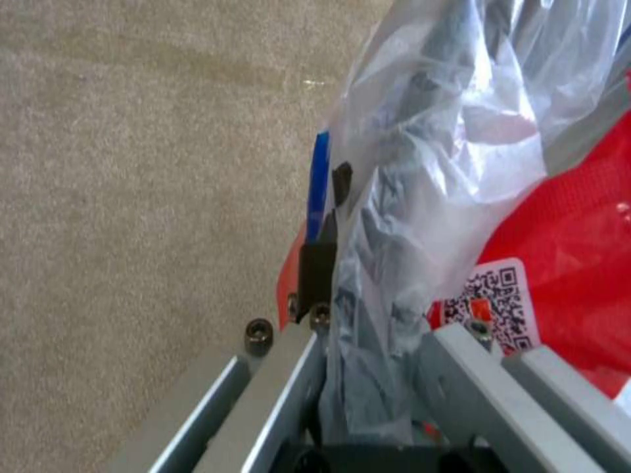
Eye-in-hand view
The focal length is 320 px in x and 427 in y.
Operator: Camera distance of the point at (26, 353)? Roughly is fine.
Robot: 12 inches
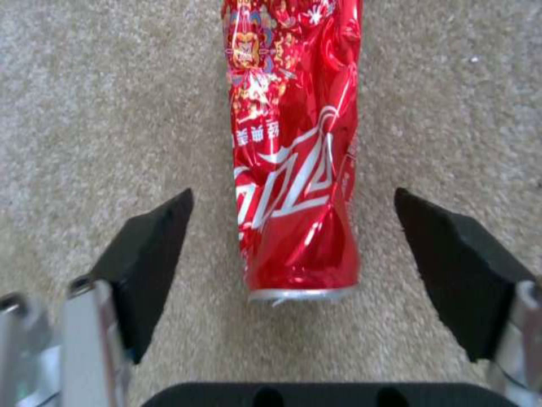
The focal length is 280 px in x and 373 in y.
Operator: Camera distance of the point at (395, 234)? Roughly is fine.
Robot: 6 inches
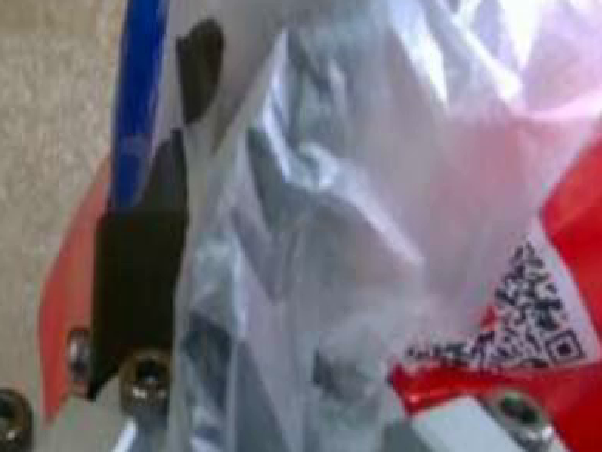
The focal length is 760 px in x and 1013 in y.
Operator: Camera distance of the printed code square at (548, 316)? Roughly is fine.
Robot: 6 inches
